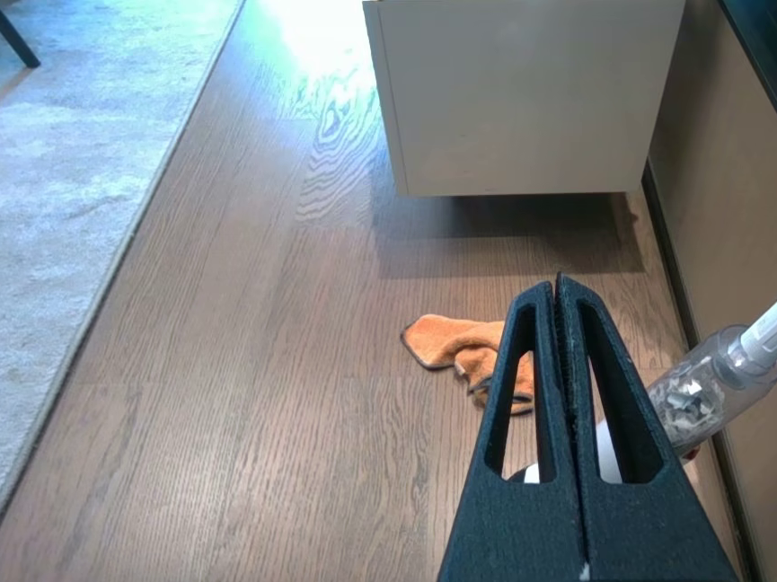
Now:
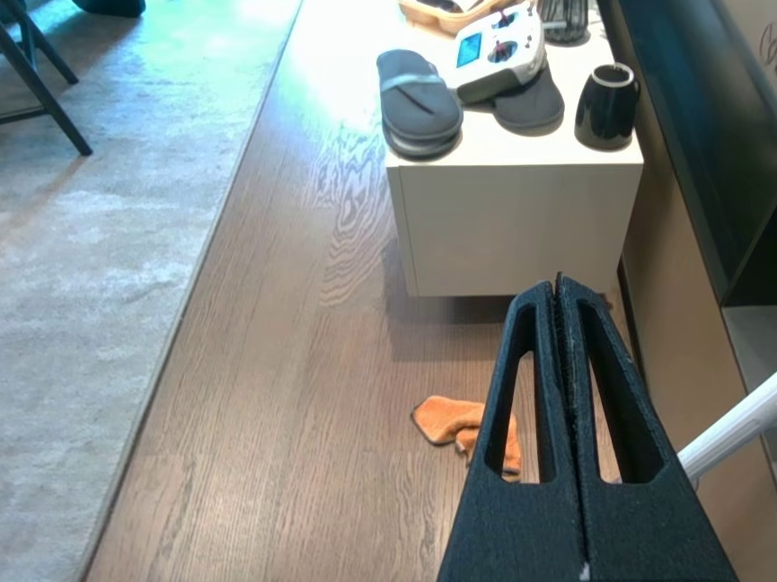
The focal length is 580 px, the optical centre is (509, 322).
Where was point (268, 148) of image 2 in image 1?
[241, 60]
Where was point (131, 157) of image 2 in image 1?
[84, 69]
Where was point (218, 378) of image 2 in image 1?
[173, 299]
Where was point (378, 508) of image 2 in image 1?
[360, 442]
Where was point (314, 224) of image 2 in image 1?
[291, 135]
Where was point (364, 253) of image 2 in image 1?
[348, 165]
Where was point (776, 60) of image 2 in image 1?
out of view
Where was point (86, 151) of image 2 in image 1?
[33, 63]
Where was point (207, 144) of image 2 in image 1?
[172, 55]
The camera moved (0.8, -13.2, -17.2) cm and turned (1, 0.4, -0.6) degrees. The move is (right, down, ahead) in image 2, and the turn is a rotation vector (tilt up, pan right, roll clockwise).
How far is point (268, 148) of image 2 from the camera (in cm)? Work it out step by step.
Same point in image 1: (241, 60)
Lens distortion: small
Without the rotation = (241, 60) rotated by (-1, -0.4, 0.6) degrees = (241, 68)
Disparity in y = 68 - 148 = -80 px
Pixels from centre = 68 - 322 = -254 px
Depth = (focal length * move down - pixels from centre * move ahead) / disparity = (580 * (-13.2) - (-254) * (-17.2)) / (-80) = (-7656 - 4368.8) / (-80) = -12024.8 / (-80) = 150.3 cm
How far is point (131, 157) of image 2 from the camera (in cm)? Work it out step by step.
Same point in image 1: (84, 69)
Lens distortion: small
Without the rotation = (84, 69) rotated by (-1, -0.4, 0.6) degrees = (84, 75)
Disparity in y = 75 - 157 = -82 px
Pixels from centre = 75 - 322 = -247 px
Depth = (focal length * move down - pixels from centre * move ahead) / disparity = (580 * (-13.2) - (-247) * (-17.2)) / (-82) = (-7656 - 4248.4) / (-82) = -11904.4 / (-82) = 145.2 cm
